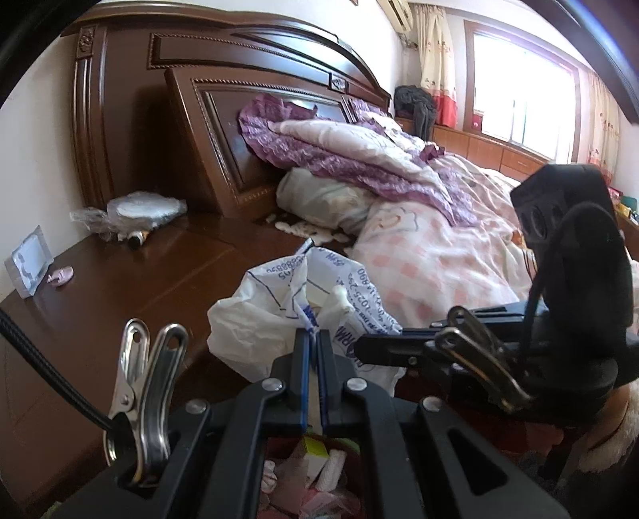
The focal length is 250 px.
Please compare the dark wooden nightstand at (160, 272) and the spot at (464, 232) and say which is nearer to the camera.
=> The dark wooden nightstand at (160, 272).
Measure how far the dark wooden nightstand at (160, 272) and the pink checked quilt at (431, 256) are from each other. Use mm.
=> Roughly 311 millimeters.
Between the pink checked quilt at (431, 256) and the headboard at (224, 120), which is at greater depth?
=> The headboard.
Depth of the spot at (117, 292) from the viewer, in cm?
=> Roughly 19.6 centimeters.
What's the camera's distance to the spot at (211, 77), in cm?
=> Roughly 33.1 centimeters.
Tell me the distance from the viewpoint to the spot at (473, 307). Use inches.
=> Roughly 9.0 inches.
